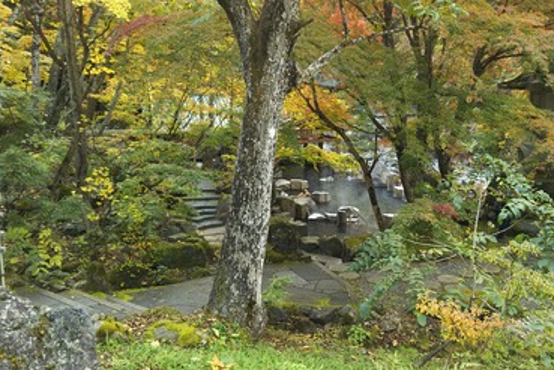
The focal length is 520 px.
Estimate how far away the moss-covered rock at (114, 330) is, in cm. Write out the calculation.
Opposite edges: (96, 334), (129, 327)
Physical span ≈ 34.8 cm
Span in pixels = √((129 − 96)² + (334 − 327)²) = 34 px
Distance = focal length × physical span ÷ span in pixels = 520 × 34.8 ÷ 34 = 532.2 cm
